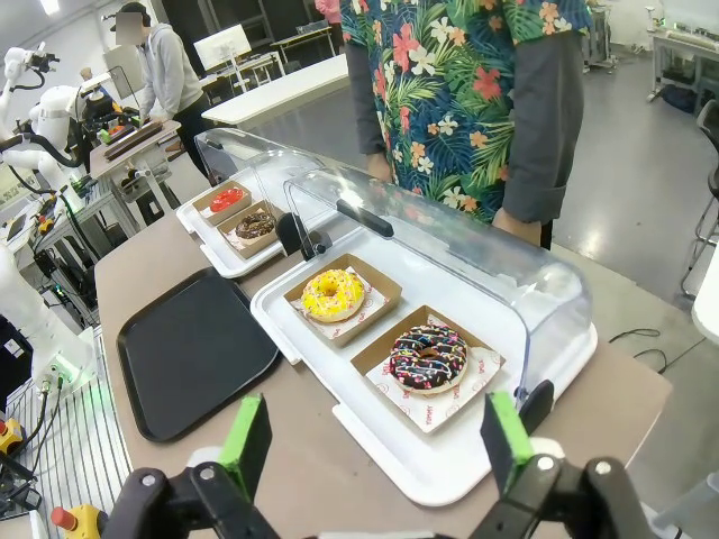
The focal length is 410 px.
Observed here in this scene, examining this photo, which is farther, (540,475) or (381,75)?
(381,75)

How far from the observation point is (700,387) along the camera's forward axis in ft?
3.351

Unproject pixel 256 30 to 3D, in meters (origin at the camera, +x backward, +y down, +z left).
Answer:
(-4.618, -3.305, 1.384)

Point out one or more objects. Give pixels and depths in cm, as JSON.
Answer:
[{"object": "black tray", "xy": [192, 350], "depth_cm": 63.5}]

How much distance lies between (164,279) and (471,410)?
687 millimetres

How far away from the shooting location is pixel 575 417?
39.2cm

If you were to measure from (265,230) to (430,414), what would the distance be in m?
0.518

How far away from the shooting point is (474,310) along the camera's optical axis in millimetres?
544

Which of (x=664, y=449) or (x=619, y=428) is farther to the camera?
(x=664, y=449)

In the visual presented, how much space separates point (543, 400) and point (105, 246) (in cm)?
263.9

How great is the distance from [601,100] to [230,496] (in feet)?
12.780

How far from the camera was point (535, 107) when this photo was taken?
1.601 ft

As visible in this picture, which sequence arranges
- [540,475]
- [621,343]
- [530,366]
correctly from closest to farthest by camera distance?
[540,475], [530,366], [621,343]

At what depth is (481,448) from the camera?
39.7cm

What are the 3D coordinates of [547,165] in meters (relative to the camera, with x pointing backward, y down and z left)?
(-0.532, -0.163, -0.272)

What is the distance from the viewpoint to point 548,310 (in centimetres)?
32.2

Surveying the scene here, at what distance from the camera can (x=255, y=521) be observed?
0.257 ft

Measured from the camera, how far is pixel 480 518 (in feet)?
1.134
